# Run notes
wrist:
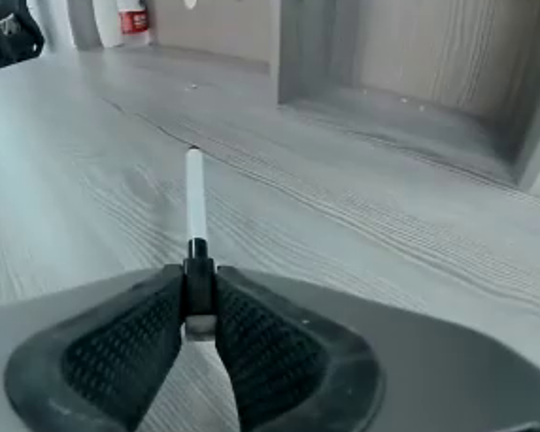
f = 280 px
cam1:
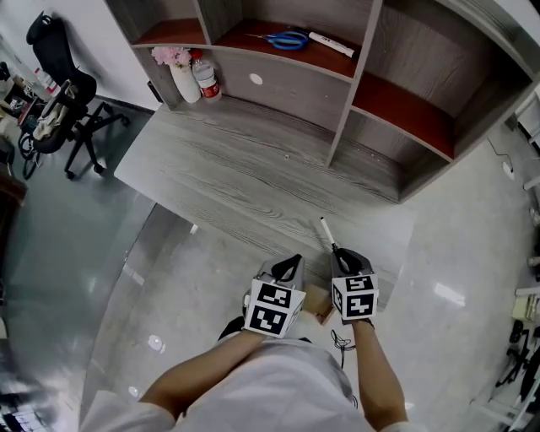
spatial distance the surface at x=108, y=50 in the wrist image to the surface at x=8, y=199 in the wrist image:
551 millimetres
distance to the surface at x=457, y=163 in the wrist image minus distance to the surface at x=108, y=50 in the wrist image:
-284 millimetres
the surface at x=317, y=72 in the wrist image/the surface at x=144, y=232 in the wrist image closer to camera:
The surface at x=144, y=232 in the wrist image
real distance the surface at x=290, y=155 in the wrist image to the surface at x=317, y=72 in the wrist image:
179 millimetres
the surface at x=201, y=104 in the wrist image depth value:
297 millimetres
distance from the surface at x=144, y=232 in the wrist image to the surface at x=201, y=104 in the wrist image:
190 millimetres
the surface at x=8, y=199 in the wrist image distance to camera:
166 millimetres
